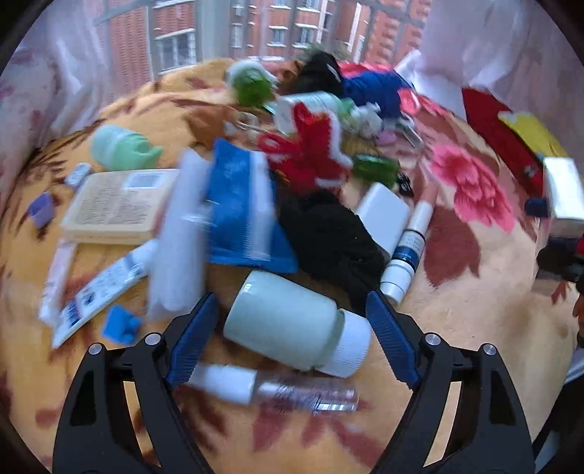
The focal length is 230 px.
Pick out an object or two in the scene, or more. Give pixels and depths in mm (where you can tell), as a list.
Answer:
- white tube (99,292)
- blue packet (241,212): 117 mm
- white cap (350,345): 92 mm
- clear spray bottle (277,392)
- beige box (117,206): 128 mm

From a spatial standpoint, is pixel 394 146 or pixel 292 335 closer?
pixel 292 335

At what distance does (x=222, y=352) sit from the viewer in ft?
0.359

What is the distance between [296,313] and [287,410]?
61mm

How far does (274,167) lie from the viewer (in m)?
0.153

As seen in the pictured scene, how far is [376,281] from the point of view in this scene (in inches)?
5.13

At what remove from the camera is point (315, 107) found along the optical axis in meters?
0.205

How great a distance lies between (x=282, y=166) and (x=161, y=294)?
0.371 feet

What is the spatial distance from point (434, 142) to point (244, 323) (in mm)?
365

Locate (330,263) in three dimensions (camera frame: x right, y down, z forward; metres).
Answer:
(0.020, 0.014, 0.116)

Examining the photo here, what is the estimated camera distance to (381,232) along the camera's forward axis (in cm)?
14.6

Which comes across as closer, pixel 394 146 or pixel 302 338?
pixel 302 338

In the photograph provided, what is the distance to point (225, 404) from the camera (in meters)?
0.093

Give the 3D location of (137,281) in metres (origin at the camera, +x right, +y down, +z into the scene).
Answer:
(-0.094, 0.026, 0.110)

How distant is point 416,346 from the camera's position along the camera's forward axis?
6.8 centimetres

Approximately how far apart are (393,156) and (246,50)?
17.42 inches

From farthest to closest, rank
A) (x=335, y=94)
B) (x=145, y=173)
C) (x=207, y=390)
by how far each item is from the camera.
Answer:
(x=335, y=94)
(x=145, y=173)
(x=207, y=390)

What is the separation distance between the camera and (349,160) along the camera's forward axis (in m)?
0.147
